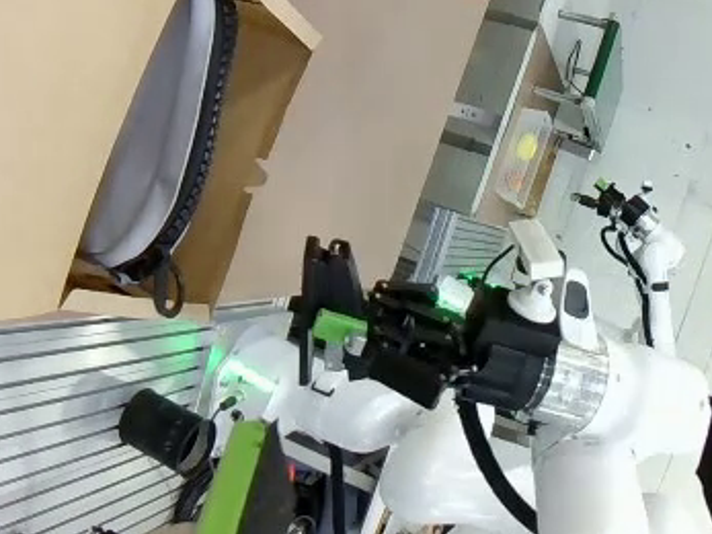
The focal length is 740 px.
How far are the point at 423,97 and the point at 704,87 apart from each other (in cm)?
298.7

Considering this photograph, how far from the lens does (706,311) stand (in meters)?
3.438

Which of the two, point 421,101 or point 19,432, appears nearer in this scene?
point 19,432

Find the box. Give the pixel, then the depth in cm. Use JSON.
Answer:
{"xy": [11, 44], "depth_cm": 29.1}

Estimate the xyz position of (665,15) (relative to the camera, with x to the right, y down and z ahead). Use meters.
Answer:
(1.603, -1.326, 3.517)

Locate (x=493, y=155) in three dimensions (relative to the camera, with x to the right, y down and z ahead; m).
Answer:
(0.365, -0.299, 1.954)

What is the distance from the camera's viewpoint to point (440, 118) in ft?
3.847

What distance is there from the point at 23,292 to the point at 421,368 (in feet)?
0.962

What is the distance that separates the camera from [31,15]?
0.968 feet

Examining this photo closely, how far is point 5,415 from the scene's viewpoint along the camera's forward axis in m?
0.715

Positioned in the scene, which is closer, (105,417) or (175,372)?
(105,417)

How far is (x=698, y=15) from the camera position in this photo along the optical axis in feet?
11.328

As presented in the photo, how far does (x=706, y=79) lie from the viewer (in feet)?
11.310

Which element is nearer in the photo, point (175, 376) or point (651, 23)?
point (175, 376)

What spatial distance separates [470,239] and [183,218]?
192.6 cm

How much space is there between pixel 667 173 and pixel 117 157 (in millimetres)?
3542

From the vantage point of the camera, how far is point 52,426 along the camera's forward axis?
31.25 inches

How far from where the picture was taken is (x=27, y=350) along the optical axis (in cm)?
72.1
